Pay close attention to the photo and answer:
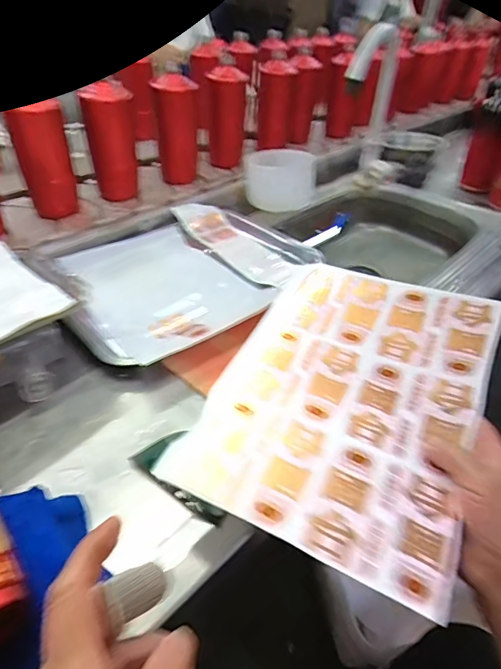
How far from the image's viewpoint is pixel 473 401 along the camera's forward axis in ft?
1.14

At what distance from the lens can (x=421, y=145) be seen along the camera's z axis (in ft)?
3.53

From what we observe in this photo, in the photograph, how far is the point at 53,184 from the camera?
0.66 metres

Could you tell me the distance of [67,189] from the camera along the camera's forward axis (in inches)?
26.87

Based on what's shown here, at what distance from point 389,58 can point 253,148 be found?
34.1 cm

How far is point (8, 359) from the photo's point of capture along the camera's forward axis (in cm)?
43.4

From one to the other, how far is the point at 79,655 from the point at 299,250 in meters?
0.56

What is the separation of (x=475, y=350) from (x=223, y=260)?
0.39 metres

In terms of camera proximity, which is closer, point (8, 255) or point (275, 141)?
point (8, 255)

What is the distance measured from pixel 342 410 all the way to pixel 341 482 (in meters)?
0.07

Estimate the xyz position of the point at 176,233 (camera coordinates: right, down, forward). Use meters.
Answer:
(-0.122, -0.166, 0.690)

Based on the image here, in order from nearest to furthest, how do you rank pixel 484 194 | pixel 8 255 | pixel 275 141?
pixel 8 255
pixel 484 194
pixel 275 141

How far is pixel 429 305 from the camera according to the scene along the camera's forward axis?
419 millimetres

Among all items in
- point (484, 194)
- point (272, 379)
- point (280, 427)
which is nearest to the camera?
point (280, 427)

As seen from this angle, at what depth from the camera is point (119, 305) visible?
59.8 centimetres

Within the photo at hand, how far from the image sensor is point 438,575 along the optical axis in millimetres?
259

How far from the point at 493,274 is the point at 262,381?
1.658 ft

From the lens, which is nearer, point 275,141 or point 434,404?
point 434,404

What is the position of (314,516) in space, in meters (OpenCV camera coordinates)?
(0.043, 0.122, 0.282)

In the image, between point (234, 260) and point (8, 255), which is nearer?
point (8, 255)

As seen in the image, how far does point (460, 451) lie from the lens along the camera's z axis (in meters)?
0.31

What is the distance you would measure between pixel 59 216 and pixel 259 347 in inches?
19.03

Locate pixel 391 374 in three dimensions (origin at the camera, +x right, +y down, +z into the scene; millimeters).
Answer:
(127, 36, 378)
